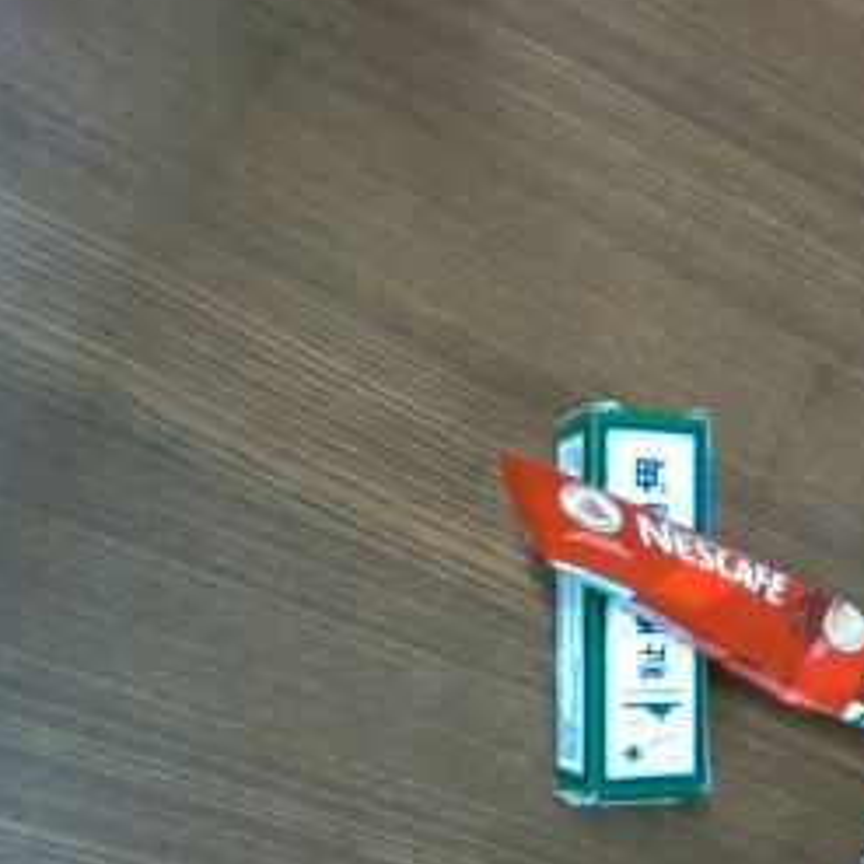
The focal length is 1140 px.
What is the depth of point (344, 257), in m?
0.28
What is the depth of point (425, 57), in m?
0.29
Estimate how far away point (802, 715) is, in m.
0.32
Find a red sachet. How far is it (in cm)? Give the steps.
Pixel: (778, 627)
Opposite edges: (714, 658), (757, 562)
Apparent size = √((757 - 714)² + (658 - 562)²) = 105 px
Real size ≈ 2.6 cm
Depth = focal length · real size / apparent size = 1140 · 2.6 / 105 = 28.2 cm
